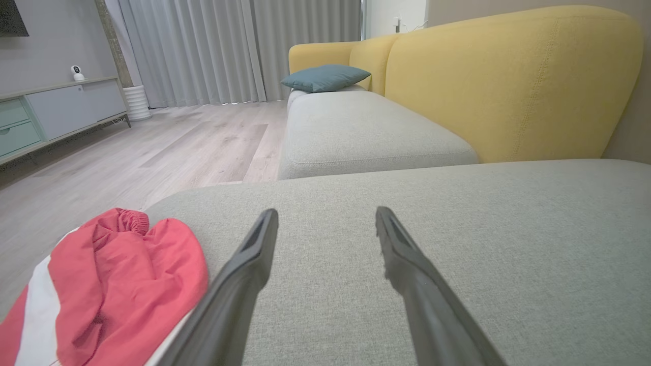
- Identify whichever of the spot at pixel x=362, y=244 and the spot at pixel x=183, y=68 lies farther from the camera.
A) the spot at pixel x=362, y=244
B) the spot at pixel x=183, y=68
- B
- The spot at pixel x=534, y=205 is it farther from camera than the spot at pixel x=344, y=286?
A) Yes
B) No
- A
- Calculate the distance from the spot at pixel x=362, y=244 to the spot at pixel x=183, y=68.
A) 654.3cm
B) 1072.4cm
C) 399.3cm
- C
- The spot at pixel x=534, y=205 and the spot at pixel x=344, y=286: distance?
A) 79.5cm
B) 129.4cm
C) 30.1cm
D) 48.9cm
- C
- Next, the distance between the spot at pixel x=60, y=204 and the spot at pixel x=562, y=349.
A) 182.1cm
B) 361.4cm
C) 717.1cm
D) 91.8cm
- A
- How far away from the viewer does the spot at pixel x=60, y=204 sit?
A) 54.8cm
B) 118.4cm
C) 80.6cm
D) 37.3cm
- B
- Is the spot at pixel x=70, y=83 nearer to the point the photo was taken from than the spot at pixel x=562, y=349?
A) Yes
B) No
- B
